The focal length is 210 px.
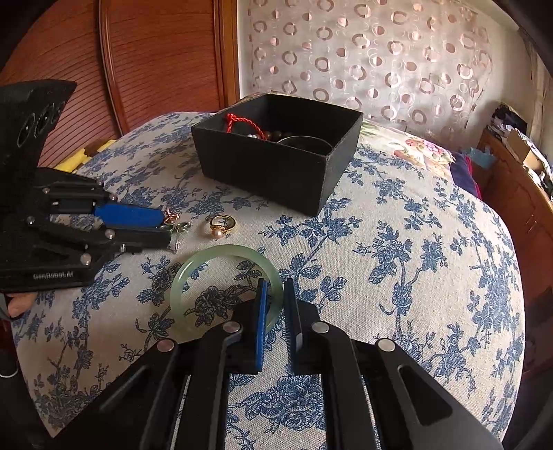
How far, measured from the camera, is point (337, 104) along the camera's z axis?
1681 mm

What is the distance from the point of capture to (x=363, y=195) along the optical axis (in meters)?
0.188

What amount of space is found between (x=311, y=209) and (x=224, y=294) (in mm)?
89

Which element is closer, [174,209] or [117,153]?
[174,209]

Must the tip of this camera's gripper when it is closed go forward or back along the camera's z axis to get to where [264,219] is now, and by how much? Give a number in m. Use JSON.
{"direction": "forward", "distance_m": 0.039}

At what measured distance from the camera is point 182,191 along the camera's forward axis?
0.639 feet

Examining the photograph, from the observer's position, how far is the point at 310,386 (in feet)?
0.303

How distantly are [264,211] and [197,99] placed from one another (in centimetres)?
118.6

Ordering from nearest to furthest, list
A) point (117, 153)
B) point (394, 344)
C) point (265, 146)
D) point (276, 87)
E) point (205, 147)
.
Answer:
point (394, 344) < point (265, 146) < point (205, 147) < point (117, 153) < point (276, 87)

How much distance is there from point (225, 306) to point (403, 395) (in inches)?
4.25

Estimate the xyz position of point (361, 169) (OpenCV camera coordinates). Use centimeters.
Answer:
(9.6, -7.1, 21.6)

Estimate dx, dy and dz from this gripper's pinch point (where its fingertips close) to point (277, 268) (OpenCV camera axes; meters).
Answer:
(0.000, -0.014, 0.012)

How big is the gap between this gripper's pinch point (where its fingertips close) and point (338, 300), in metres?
0.039

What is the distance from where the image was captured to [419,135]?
4.886 feet

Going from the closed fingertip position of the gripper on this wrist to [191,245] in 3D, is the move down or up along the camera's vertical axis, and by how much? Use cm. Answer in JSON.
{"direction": "up", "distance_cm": 2.8}

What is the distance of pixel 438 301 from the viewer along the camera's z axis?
118mm

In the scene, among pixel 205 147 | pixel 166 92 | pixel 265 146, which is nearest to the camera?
pixel 265 146

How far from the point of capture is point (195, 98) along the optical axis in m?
0.968

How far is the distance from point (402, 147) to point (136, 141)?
1.104 m

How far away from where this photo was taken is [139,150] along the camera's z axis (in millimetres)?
268

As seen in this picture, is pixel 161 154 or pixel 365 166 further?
pixel 161 154

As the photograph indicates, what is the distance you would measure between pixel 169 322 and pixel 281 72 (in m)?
2.254

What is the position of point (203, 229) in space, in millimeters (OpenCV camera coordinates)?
(-58, -3, 163)

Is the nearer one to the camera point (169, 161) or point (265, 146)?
point (265, 146)

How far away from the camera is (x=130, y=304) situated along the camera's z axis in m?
0.120

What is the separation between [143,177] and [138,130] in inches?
8.87

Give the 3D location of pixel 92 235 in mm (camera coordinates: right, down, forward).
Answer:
(-108, 1, 91)
